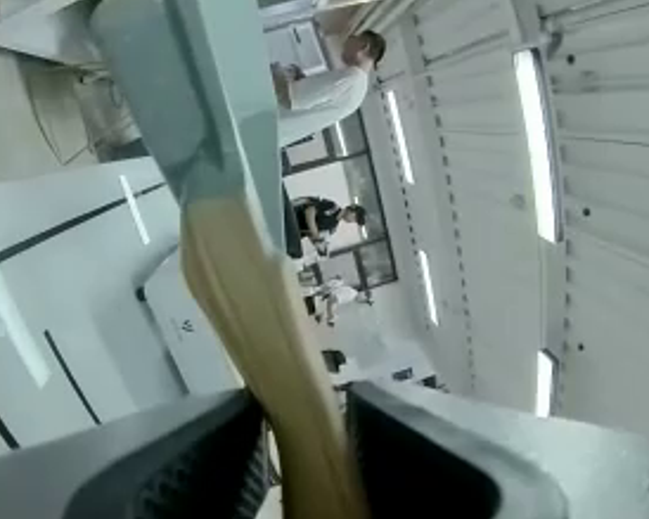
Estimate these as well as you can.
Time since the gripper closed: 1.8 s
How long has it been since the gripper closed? It has been 1.8 s since the gripper closed.
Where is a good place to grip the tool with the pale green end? By its tan handle
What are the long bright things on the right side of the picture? Ceiling lights
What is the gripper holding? A tan handle
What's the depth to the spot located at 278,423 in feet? The scene depth at the spot located at 278,423 is 0.3 feet.
